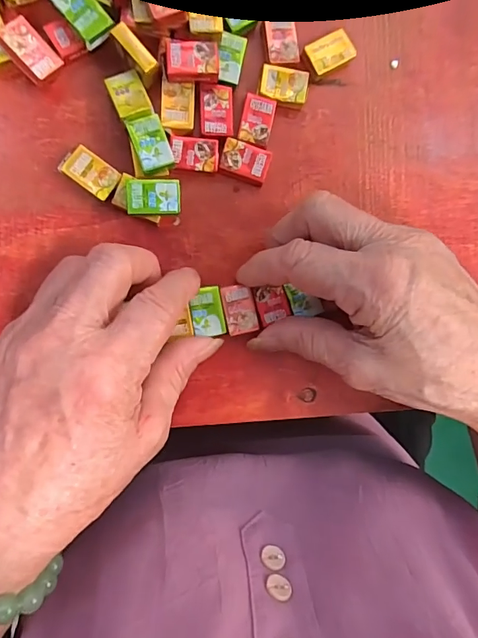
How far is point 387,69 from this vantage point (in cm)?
24.1

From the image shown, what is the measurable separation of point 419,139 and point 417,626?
0.240m

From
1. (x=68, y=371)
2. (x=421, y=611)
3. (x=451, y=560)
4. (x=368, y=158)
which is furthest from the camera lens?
(x=368, y=158)

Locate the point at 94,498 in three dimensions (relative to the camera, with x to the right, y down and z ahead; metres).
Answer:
(-0.056, 0.070, 0.168)

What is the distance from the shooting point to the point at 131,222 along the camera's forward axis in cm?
21.7

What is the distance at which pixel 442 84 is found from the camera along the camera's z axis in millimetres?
245

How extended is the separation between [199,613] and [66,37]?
271 millimetres

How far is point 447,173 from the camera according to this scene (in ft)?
0.811

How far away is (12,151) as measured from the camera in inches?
8.39

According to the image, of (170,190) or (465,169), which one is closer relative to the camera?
(170,190)

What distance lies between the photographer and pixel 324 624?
190mm

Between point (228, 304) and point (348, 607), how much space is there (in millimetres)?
150

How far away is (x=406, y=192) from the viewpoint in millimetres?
243

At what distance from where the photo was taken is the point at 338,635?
18.5 centimetres

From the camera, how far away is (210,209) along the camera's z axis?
0.227 metres

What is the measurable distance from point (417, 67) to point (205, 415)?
22.8cm

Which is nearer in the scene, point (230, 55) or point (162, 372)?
point (162, 372)

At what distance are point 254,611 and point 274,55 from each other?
0.882 feet

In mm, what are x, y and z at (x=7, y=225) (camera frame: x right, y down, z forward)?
(-115, -46, 213)

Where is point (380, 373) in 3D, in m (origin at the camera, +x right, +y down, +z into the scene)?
(0.061, 0.024, 0.186)

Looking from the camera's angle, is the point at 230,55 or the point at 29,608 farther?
the point at 230,55

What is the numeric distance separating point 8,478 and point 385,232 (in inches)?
7.00

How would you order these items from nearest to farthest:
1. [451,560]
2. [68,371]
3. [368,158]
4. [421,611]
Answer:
[68,371] < [421,611] < [451,560] < [368,158]
